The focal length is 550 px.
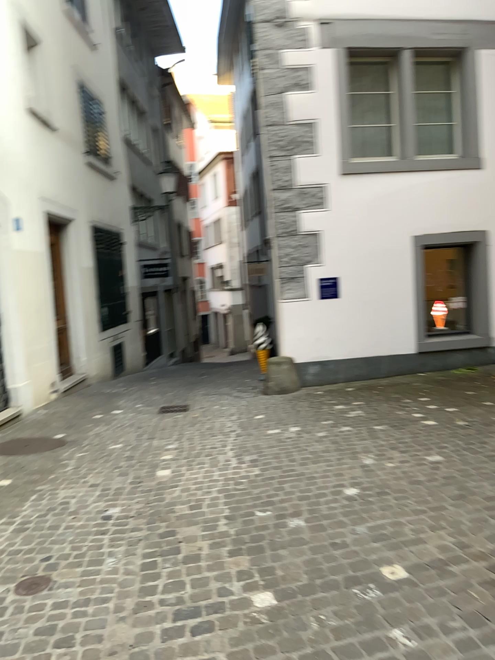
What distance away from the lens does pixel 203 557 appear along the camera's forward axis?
2744 millimetres

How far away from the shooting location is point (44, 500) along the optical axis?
3.73 meters

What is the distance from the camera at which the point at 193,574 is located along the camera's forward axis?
8.46 feet

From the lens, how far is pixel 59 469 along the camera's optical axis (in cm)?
439

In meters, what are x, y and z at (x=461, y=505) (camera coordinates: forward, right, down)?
(3.01, 1.17, 1.00)

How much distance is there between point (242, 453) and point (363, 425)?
1.16 metres

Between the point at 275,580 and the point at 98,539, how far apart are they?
3.72ft

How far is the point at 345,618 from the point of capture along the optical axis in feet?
6.97

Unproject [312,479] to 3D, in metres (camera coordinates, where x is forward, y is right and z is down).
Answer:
(3.65, 0.43, 1.04)

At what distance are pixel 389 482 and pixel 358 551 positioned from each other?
36.1 inches

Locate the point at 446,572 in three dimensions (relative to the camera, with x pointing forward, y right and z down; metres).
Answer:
(2.36, 0.85, 1.07)

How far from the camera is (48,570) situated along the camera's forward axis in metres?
2.74

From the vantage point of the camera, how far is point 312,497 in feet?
11.0

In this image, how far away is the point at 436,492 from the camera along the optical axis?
10.5 ft

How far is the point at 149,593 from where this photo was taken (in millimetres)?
2457
